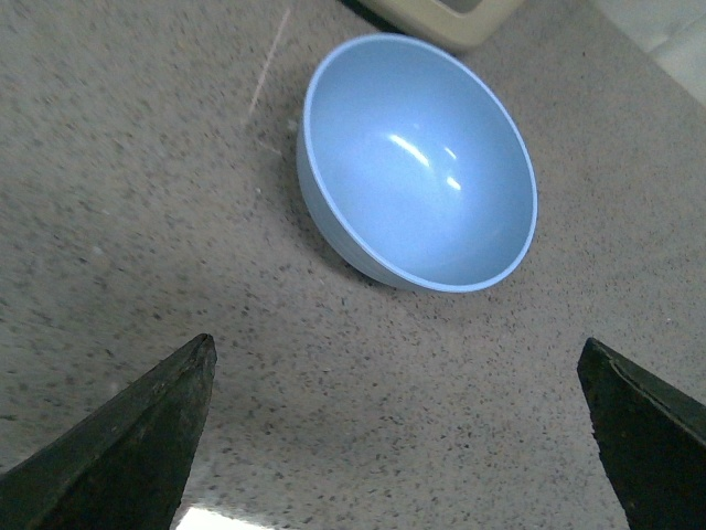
Operator: The blue bowl seen at (417, 184), left of the hand or right of it?
Robot: Right.
Operator: What's the approach-axis offset to the blue bowl seen at (417, 184) from the fingertips?
Robot: Around 0.187 meters.
